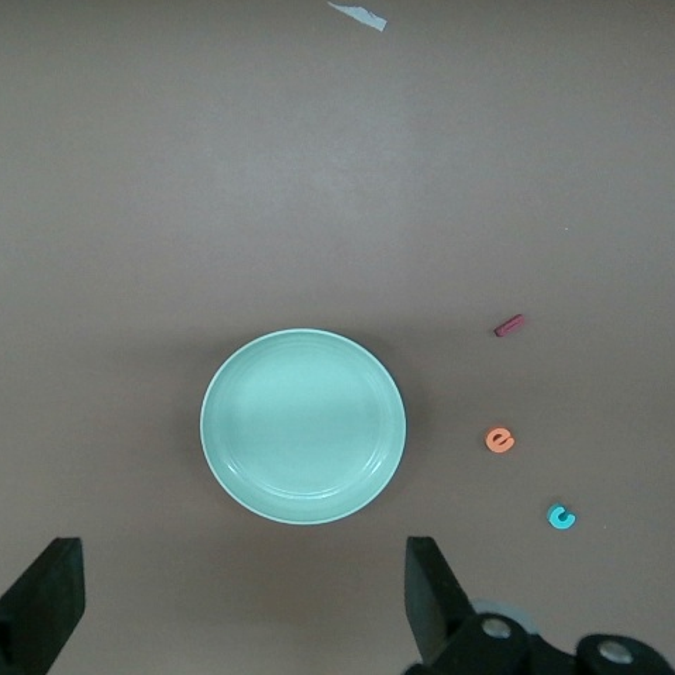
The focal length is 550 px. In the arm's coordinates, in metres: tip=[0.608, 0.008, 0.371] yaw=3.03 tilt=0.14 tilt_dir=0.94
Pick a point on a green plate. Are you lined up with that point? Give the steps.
Green plate: pixel (302, 413)
Where the gripper would land: (294, 332)
Offset right in the picture ~ 0.006 m
Offset up in the picture ~ -0.086 m
Picture right, in the arm's axes = (cos(yaw), sin(yaw)) = (cos(3.03), sin(3.03)) = (-0.994, 0.111)
Picture up, in the arm's axes = (-sin(yaw), cos(yaw)) = (-0.111, -0.994)
Move = offset right * picture right + offset up * picture up = 0.006 * (-0.994, 0.111) + (-0.086) * (-0.111, -0.994) = (0.004, 0.086) m
Goal = tip + move = (0.608, 0.008) + (0.004, 0.086) = (0.612, 0.094) m
Distance to move = sqrt(0.004**2 + 0.086**2) = 0.086 m
Lined up (within 0.02 m)? 0.086 >= 0.02, so no
